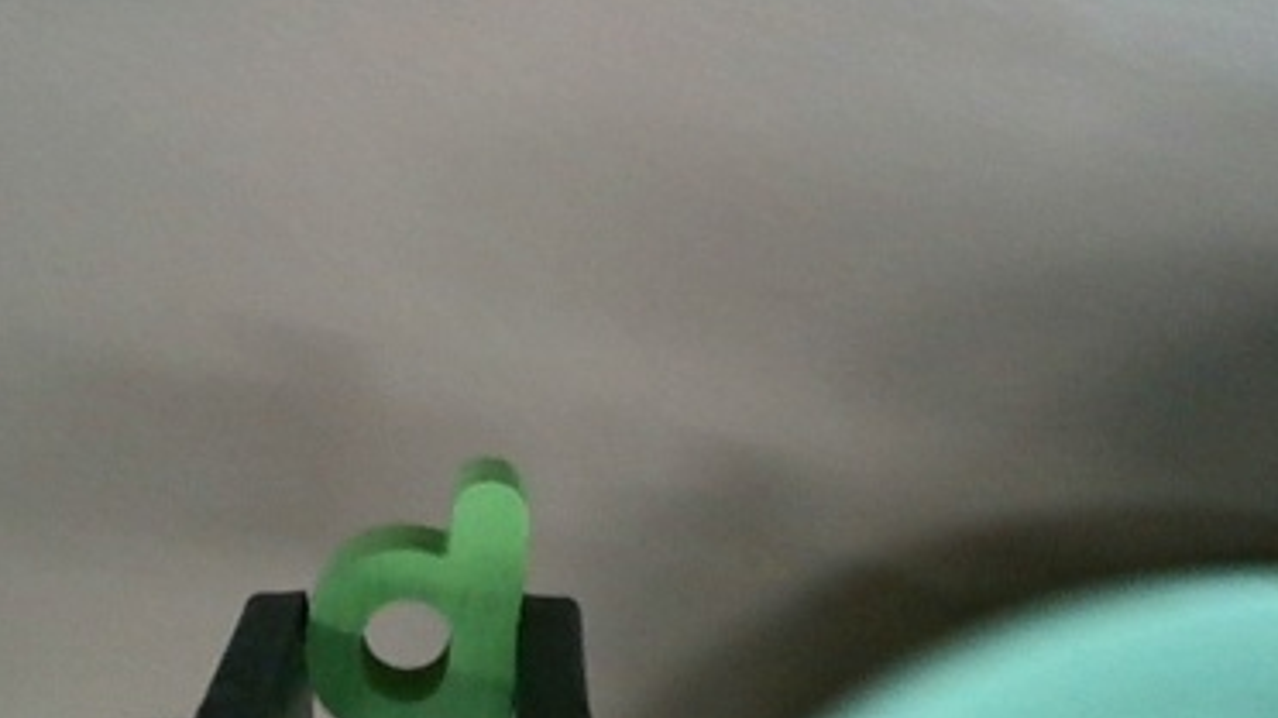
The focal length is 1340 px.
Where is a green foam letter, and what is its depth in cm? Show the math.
Position in the image: (468, 568)
Edge pixels: (316, 588), (521, 606)
Span in the image = √((521 − 316)² + (606 − 588)²) = 206 px
True span ≈ 2.3 cm
Distance from the camera = focal length × true span / span in the image = 1340 × 2.3 / 206 = 15.0 cm
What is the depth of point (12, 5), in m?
0.20
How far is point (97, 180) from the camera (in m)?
0.21
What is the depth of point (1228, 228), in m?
0.20
